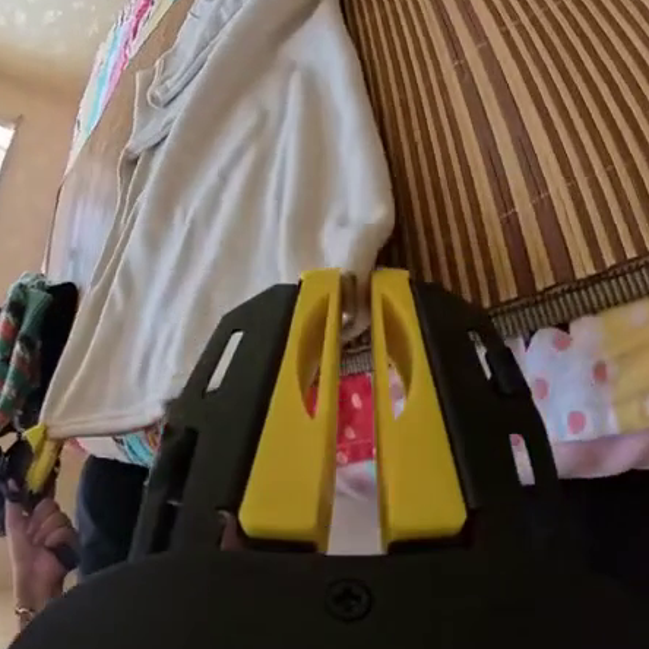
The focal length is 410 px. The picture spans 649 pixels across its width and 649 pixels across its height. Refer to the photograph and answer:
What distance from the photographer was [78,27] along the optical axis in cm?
152.0

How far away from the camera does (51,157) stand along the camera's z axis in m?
1.870

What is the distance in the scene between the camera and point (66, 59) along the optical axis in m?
1.696

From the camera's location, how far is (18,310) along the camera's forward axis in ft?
2.429

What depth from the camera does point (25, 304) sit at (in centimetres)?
74.9

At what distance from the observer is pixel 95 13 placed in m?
1.468

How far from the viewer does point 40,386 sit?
2.531ft
